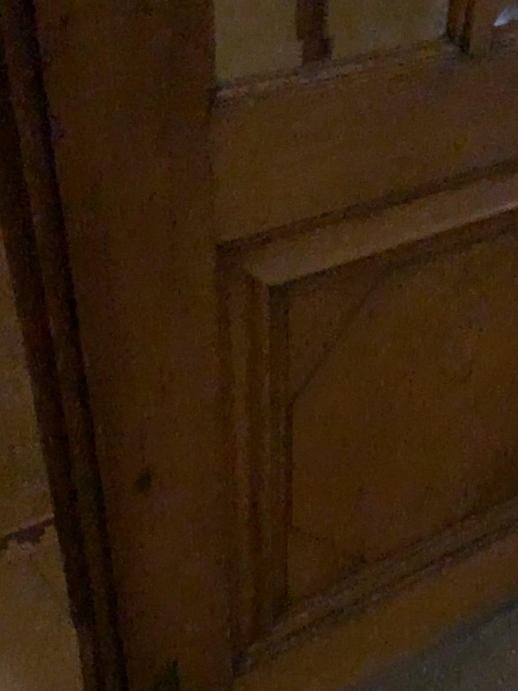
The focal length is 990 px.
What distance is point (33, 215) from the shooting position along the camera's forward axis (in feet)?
3.19

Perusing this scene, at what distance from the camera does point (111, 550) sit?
1.21m

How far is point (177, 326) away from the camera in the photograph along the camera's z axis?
1.10 m

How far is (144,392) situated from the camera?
1107 millimetres

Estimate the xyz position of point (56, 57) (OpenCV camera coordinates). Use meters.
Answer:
(-0.18, -0.25, 0.90)

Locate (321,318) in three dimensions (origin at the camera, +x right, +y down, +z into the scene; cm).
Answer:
(8, -3, 123)

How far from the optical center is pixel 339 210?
1168 mm

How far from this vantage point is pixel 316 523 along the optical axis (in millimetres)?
1405

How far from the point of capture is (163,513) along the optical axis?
1209 mm

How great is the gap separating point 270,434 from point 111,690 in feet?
1.42

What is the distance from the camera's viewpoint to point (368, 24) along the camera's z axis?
3.07m

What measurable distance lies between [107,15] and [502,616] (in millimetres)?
1330

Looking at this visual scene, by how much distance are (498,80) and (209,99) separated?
390 mm

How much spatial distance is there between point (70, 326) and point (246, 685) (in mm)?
722

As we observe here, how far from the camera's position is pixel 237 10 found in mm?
3531

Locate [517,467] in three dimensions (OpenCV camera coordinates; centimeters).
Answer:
(43, 20, 163)
